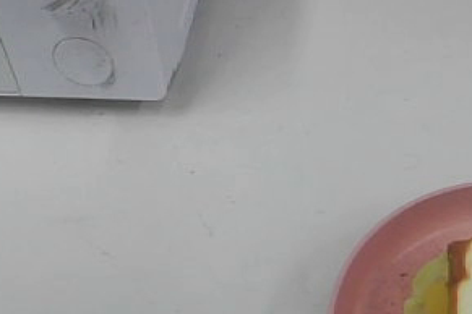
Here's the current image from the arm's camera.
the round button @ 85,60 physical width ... 3.6 cm.
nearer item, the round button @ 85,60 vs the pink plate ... The pink plate.
